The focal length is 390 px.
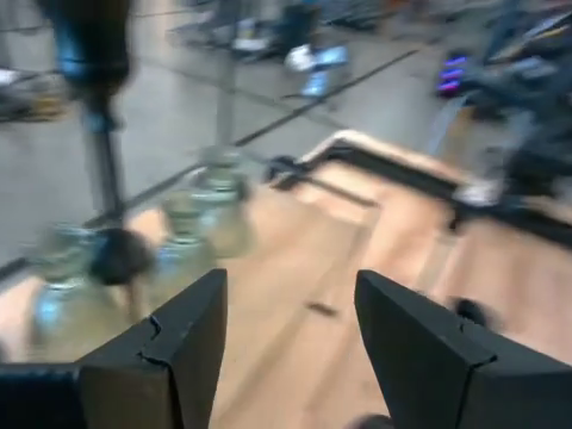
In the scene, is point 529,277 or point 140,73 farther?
point 140,73

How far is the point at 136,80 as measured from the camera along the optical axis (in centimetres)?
301.5

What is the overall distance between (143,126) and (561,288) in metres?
2.415

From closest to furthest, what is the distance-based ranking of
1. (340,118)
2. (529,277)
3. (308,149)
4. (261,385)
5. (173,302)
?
(173,302)
(261,385)
(529,277)
(308,149)
(340,118)

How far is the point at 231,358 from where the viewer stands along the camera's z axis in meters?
0.420

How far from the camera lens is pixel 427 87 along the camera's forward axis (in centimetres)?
372.8

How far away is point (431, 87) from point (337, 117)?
4.337 feet

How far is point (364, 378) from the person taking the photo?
0.427 meters

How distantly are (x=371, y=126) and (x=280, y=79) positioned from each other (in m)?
1.010

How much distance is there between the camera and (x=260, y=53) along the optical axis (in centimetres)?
380.9

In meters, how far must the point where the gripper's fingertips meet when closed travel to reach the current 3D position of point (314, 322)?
0.383

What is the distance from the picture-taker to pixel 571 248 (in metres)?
0.669

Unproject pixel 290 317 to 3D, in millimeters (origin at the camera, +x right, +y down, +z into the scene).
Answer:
(4, 127, 475)

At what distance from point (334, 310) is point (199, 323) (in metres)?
0.439

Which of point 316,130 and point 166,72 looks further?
point 166,72

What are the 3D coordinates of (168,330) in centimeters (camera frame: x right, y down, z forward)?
(-2.1, 2.1, 6.8)

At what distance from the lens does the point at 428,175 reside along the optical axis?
778 mm

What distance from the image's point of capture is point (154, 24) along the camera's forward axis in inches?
162.86

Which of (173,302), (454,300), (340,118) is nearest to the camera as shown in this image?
(173,302)

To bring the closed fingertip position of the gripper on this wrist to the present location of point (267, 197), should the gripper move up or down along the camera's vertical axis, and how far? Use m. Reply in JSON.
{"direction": "up", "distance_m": 0.049}

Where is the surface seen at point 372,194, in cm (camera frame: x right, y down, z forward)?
(15.5, -3.5, 71.2)

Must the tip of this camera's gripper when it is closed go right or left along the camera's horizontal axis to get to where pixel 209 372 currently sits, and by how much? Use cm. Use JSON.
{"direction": "left", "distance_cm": 1.9}

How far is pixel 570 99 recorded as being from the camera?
45.0 cm

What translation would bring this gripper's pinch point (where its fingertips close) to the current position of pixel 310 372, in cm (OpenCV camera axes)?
(2.4, 15.3, 31.3)

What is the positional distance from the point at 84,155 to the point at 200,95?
112.4 centimetres

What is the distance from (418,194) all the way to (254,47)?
3.504 metres
